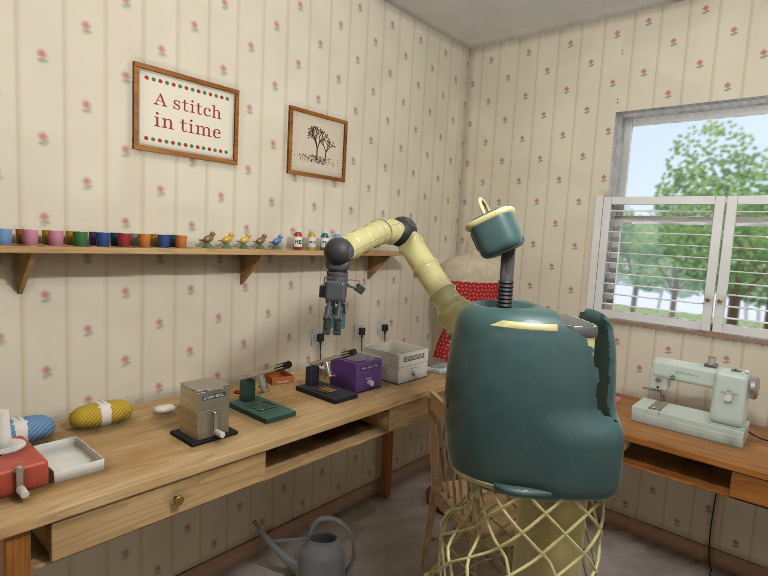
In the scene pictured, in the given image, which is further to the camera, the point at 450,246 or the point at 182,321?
the point at 450,246

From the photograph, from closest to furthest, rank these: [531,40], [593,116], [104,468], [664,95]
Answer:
[104,468] → [664,95] → [593,116] → [531,40]

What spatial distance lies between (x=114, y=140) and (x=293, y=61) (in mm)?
895

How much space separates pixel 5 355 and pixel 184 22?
1311 mm

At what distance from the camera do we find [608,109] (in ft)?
9.047

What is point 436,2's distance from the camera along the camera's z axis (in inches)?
104.97

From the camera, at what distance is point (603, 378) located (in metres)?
1.404

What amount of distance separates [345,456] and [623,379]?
5.133 feet

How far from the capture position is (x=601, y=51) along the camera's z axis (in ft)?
9.084

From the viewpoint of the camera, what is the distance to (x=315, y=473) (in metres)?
2.666

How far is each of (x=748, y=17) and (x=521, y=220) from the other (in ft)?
4.596

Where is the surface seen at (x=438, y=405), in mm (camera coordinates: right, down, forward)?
(220, 474, 2072)

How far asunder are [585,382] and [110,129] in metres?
1.707

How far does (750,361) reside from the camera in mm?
2391

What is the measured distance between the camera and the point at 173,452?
4.931ft

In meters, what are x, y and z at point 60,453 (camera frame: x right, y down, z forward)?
(-0.913, 0.467, 1.450)

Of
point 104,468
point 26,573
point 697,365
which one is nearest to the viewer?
point 26,573

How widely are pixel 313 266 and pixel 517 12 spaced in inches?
68.38

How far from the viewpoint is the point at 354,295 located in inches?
108.06

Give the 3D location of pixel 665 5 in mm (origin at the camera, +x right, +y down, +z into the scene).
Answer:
(1403, -1408, 2559)

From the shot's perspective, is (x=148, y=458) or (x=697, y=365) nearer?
(x=148, y=458)

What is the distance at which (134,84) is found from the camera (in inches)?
70.22
